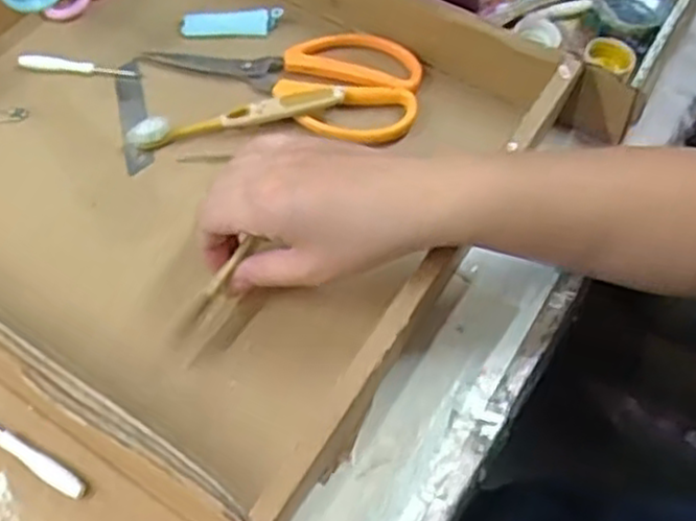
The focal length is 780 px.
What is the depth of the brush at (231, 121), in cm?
50.4
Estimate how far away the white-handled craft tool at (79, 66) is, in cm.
54.2
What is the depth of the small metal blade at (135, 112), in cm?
52.1
